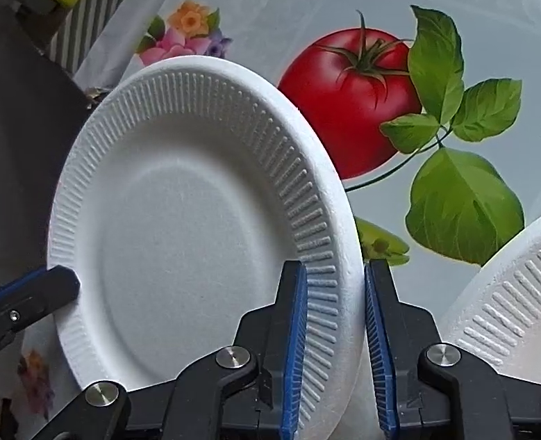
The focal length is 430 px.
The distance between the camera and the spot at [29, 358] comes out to 0.27 meters.
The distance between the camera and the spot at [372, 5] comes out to 0.16 meters.
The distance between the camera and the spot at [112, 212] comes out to 0.19 meters.
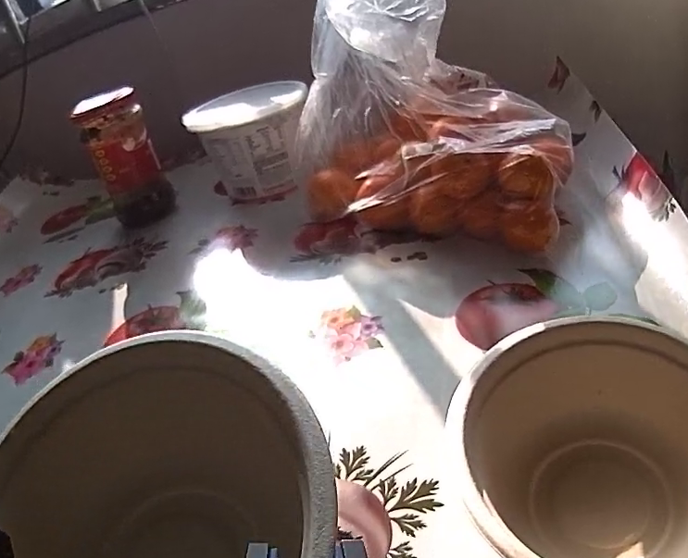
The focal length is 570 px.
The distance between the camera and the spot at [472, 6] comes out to 0.59 meters.
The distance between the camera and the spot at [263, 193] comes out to 0.53 meters.
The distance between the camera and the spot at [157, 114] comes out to 0.73 meters.
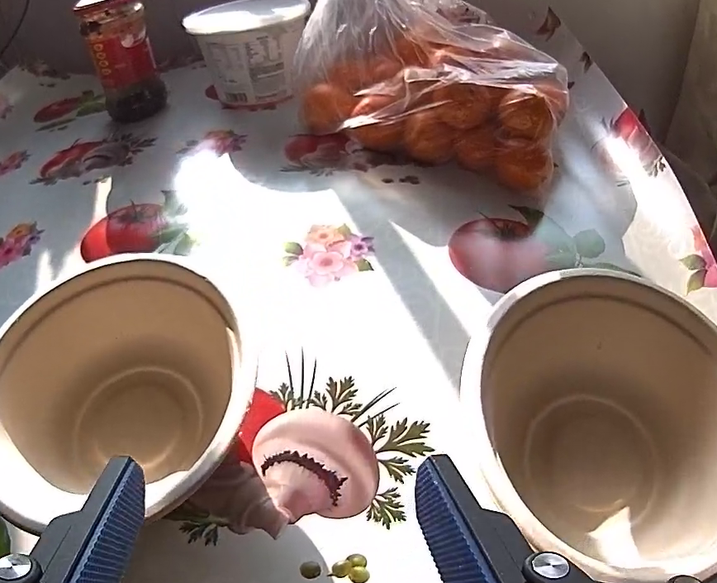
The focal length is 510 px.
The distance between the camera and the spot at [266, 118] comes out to 0.43 meters.
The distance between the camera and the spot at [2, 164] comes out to 0.43 meters.
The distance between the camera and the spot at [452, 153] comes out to 0.35 meters.
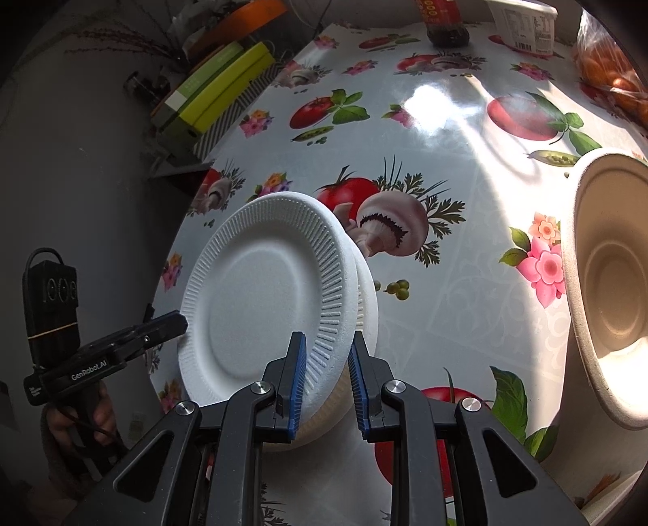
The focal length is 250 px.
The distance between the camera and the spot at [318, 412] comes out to 0.11 meters.
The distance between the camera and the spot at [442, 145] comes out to 0.16 meters.
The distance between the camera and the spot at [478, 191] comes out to 0.13 meters.
